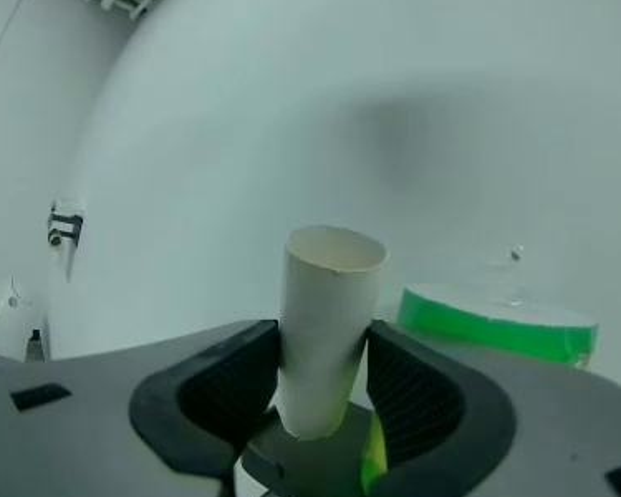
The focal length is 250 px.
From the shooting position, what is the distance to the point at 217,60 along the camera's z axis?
301 millimetres

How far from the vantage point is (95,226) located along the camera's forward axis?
469 millimetres

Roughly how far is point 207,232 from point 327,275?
214 millimetres

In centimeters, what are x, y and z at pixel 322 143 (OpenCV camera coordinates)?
(1.0, -9.3, 20.7)

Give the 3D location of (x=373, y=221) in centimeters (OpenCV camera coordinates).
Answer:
(4.7, -2.0, 18.2)

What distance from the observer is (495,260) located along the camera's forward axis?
0.462 feet

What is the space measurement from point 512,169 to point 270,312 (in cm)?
22.0

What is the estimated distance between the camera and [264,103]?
0.244 m

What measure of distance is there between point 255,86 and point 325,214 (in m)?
0.188

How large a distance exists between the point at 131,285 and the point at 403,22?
49.8cm

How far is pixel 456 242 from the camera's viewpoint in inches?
6.06

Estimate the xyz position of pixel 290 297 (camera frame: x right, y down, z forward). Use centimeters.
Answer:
(-0.8, 2.0, 10.4)

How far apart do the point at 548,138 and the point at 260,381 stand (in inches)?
8.98

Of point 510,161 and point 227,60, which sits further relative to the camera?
point 227,60

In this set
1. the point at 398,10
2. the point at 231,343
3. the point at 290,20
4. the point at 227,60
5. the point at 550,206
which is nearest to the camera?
the point at 231,343

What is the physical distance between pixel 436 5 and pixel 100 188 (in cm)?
71.3

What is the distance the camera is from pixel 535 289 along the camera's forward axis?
0.419 feet

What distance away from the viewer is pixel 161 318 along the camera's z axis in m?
0.303

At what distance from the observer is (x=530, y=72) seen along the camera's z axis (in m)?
0.121

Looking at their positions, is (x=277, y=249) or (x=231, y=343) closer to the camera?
(x=231, y=343)

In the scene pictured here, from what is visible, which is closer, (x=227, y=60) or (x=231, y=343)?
(x=231, y=343)

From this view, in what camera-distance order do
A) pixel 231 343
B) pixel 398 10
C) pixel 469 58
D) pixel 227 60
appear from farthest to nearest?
pixel 227 60 > pixel 398 10 > pixel 469 58 > pixel 231 343

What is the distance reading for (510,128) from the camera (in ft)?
0.439
